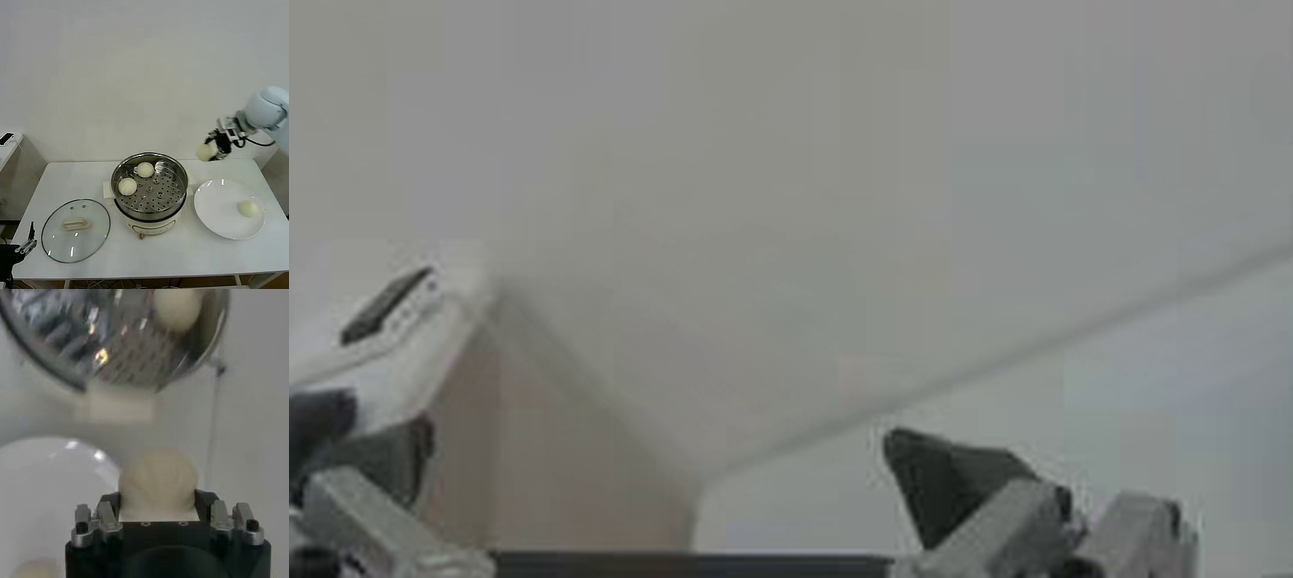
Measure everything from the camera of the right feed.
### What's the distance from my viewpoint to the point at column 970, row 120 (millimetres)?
Close to 727 mm.

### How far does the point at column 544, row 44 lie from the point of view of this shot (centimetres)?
I'd estimate 71.4 cm.

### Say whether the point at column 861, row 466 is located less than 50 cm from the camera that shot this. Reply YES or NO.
NO

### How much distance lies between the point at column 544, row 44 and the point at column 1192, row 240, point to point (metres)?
About 0.419 m, straight-line.

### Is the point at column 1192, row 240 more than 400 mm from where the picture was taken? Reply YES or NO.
YES

